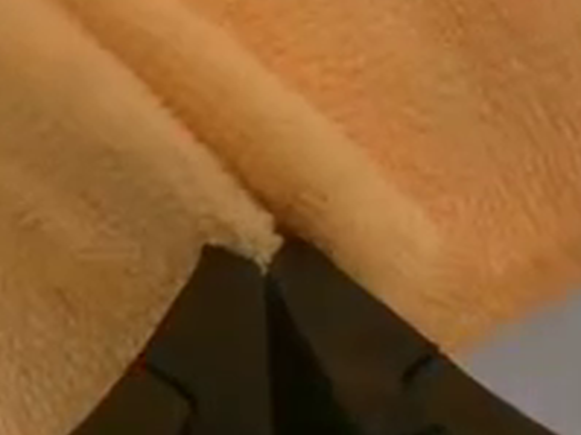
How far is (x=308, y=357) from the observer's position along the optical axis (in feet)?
0.262

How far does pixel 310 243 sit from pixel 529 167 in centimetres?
2.9

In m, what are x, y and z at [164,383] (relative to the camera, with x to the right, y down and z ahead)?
(-0.010, 0.012, 0.071)

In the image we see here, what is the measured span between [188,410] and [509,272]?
0.064m

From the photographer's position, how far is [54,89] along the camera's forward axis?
0.108 metres

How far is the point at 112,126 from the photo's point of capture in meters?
0.110

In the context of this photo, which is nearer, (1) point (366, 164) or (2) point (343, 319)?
(2) point (343, 319)

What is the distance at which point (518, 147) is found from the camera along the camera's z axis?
0.121m

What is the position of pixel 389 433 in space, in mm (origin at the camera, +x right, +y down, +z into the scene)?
(6, 14, 67)

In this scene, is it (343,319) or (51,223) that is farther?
(51,223)

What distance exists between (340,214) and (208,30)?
1.07 inches

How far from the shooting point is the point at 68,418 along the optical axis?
4.55 inches

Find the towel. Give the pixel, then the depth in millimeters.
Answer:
(220, 202), 111 millimeters

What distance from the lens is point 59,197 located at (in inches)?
4.47

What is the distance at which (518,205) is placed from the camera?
121mm

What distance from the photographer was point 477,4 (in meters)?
0.119

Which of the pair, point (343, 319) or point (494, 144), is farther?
point (494, 144)

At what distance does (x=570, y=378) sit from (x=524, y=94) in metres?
0.036
